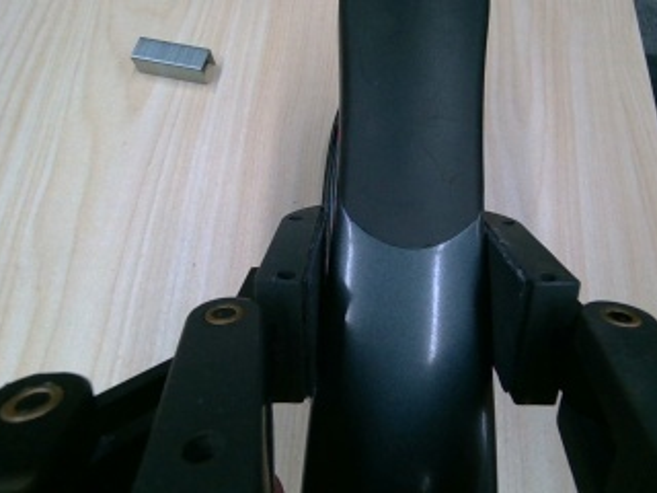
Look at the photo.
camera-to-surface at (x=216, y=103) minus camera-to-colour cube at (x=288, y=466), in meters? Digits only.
Not in view.
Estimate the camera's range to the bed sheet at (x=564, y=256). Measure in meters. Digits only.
Not in the image.
Point to the stapler.
(x=411, y=155)
